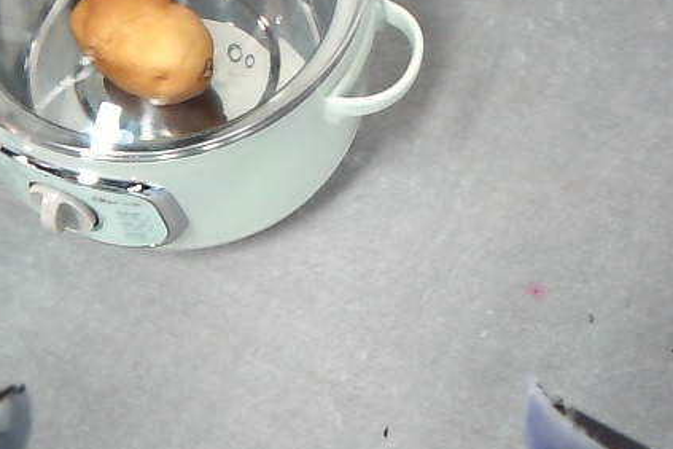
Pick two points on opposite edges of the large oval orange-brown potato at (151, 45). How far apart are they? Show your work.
True size ≈ 9.0 cm
Edge pixels: (74, 7), (211, 75)
Size in pixels = √((211 − 74)² + (75 − 7)²) = 153 px
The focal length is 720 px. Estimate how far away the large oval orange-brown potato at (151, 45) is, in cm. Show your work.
Distance = focal length × true size / size in pixels = 720 × 9.0 / 153 = 42.4 cm
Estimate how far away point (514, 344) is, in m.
0.447
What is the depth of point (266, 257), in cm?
47.2
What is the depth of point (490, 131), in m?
0.498
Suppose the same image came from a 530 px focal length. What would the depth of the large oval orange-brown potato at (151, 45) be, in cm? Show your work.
Distance = focal length × true size / size in pixels = 530 × 9.0 / 153 = 31.2 cm
